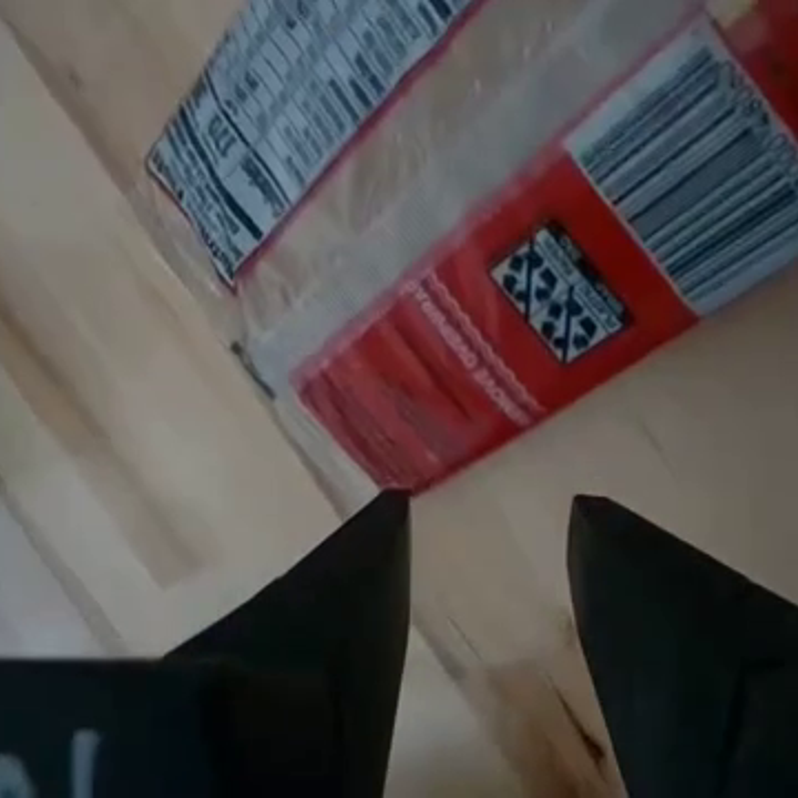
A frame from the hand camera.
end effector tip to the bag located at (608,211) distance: 6 centimetres
